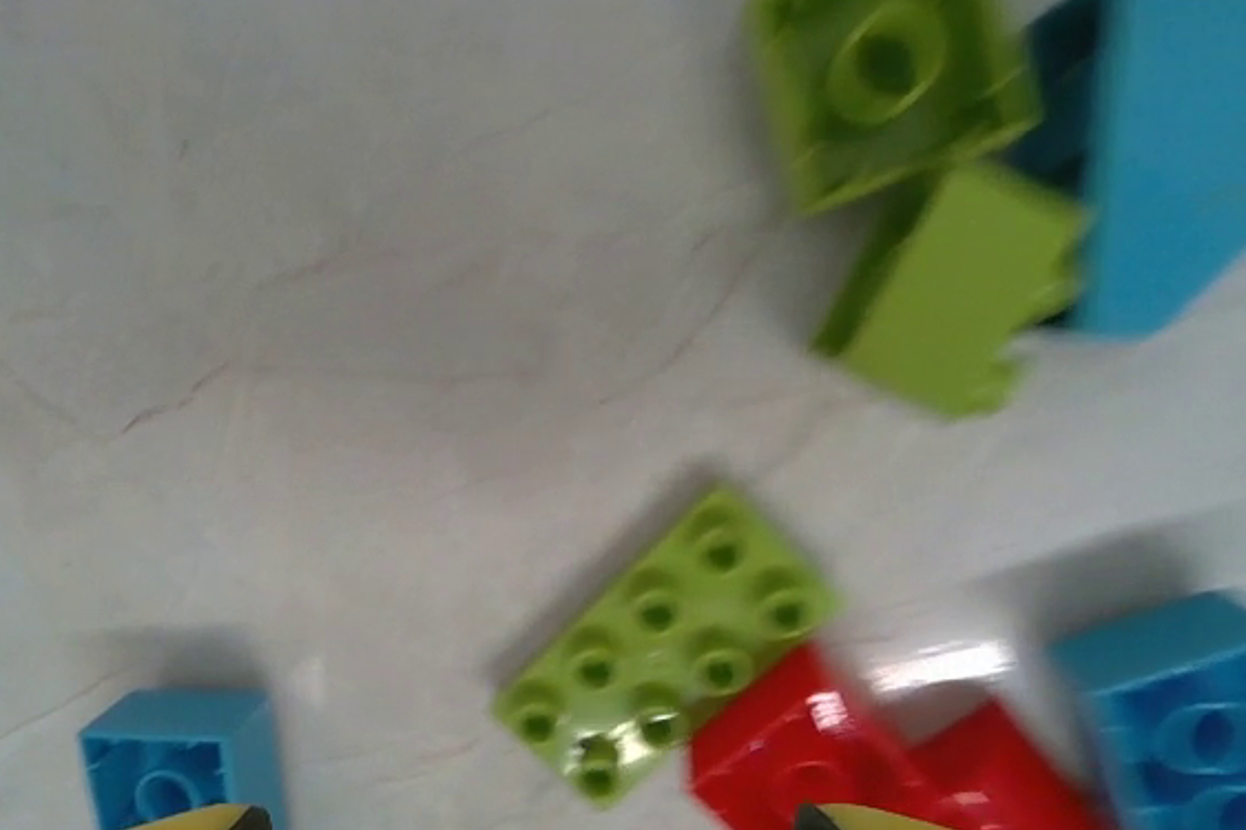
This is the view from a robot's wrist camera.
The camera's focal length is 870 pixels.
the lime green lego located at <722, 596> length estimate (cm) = 6.3
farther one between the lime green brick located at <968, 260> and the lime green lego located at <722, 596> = lime green lego
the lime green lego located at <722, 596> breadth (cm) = 3.0
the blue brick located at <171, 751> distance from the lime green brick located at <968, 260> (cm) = 16.3
